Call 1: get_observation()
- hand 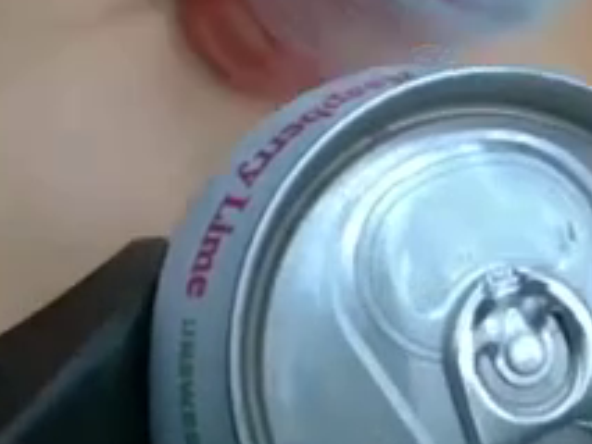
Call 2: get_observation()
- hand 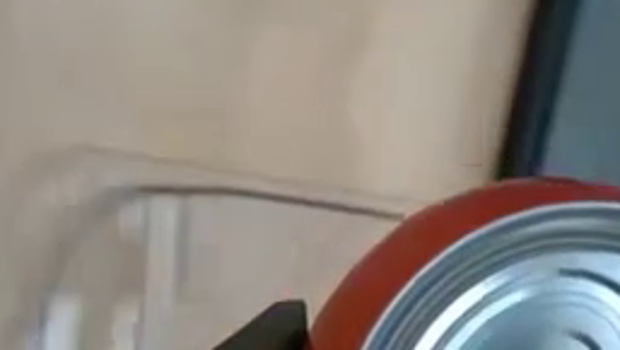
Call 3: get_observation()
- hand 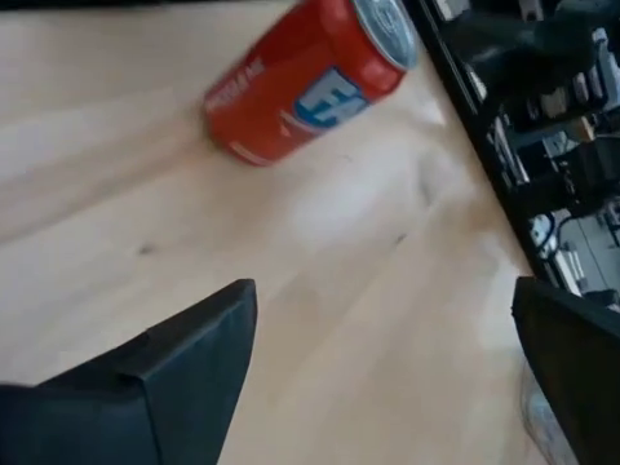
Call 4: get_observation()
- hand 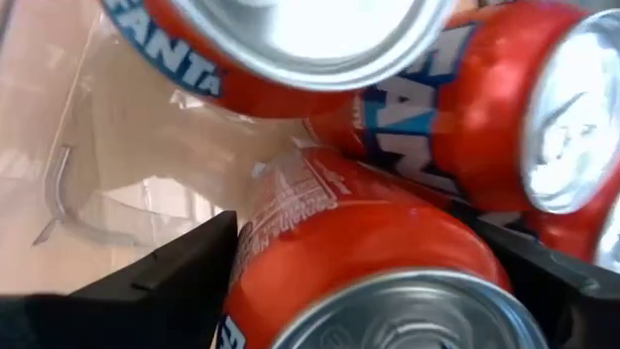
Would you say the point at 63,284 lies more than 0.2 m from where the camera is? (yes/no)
no
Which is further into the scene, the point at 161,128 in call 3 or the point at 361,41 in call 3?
point at 161,128 in call 3
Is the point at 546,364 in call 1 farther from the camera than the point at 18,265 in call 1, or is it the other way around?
point at 18,265 in call 1
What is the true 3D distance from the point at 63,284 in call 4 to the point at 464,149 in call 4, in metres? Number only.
0.179
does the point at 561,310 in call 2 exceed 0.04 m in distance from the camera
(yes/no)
yes
